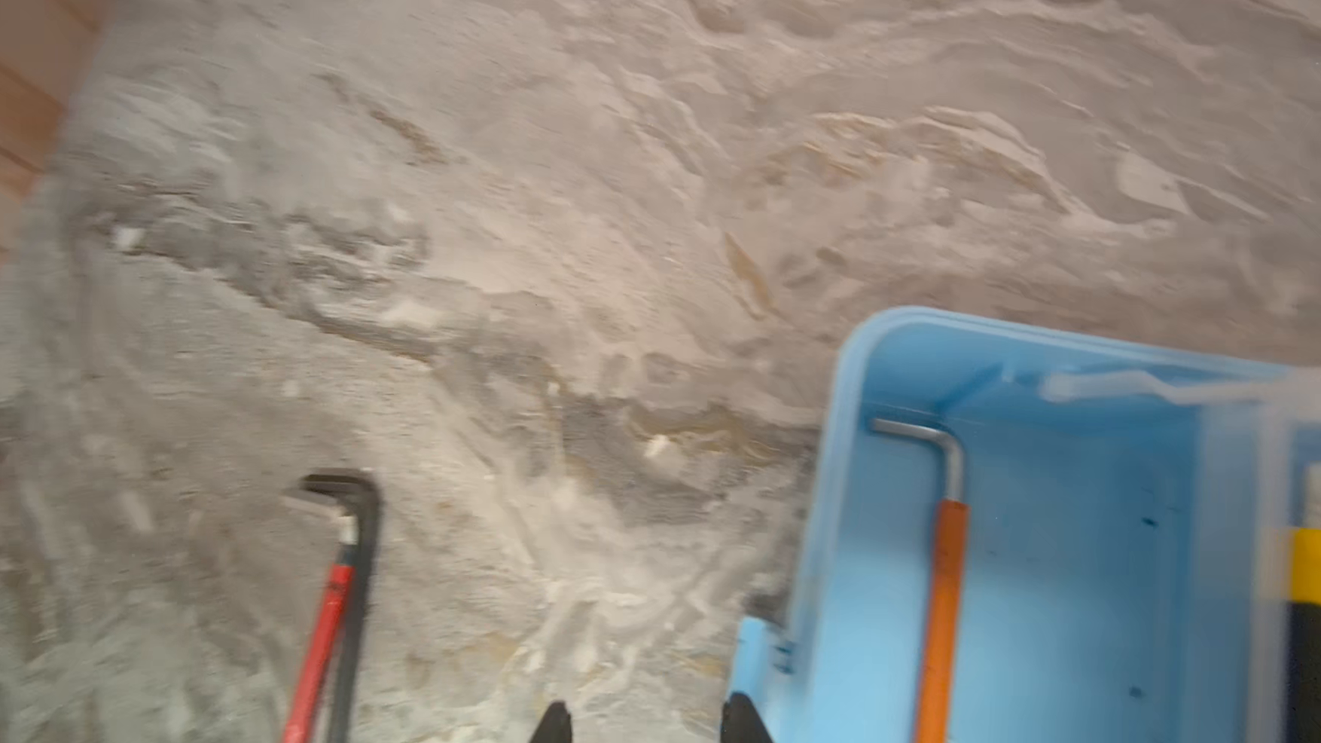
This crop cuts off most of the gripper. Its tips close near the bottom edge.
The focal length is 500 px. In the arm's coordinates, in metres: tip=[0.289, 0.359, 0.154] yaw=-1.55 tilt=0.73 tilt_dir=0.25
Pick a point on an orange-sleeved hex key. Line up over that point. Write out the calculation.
Orange-sleeved hex key: at (950, 540)
Spot straight below the gripper: (693, 635)
Gap right in the image ≈ 0.111 m
Gap up in the image ≈ 0.037 m
Image right, in the arm's axes = (cos(yaw), sin(yaw)) = (cos(-1.55), sin(-1.55)) = (0.021, -1.000)
Image up, in the arm's axes = (-sin(yaw), cos(yaw)) = (1.000, 0.021)
Move = gap right × image right + gap up × image up = 0.111 × (0.021, -1.000) + 0.037 × (1.000, 0.021) = (0.039, -0.110) m
New position = tip + move = (0.289, 0.359) + (0.039, -0.110) = (0.328, 0.249) m
Distance to move = √(0.039² + (-0.110)²) = 0.117 m
Lined up before the move (within 0.02 m)? 0.117 ≥ 0.02, so no
